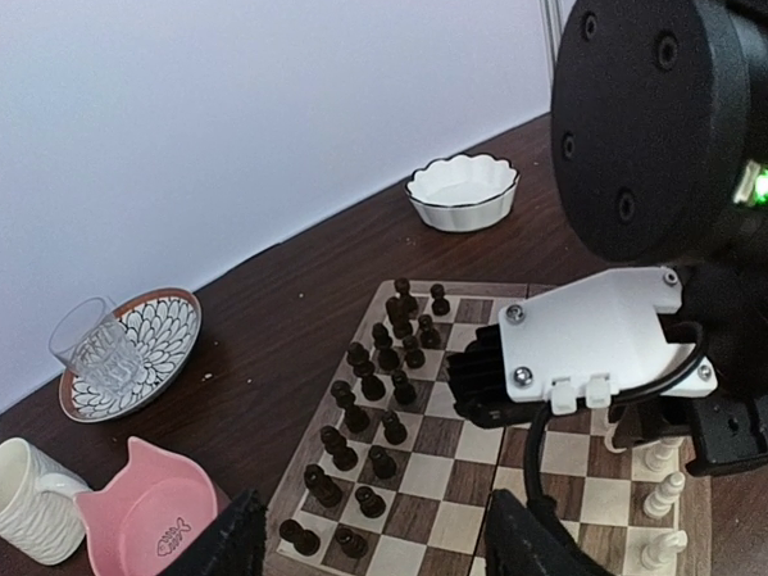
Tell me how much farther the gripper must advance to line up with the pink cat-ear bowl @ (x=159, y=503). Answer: 13.5 cm.
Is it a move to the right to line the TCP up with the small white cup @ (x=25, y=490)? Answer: No.
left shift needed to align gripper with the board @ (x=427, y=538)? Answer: No.
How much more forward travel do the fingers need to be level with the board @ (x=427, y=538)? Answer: 8.4 cm.
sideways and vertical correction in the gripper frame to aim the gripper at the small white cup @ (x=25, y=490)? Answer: 28.8 cm left; 16.7 cm down.
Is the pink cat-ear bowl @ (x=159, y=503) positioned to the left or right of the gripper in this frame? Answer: Left.
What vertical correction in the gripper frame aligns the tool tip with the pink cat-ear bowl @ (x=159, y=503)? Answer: 20.1 cm down.
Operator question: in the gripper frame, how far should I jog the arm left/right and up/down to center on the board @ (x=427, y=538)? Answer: 3.1 cm right; 14.3 cm down.
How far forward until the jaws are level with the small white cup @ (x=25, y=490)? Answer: 9.2 cm.
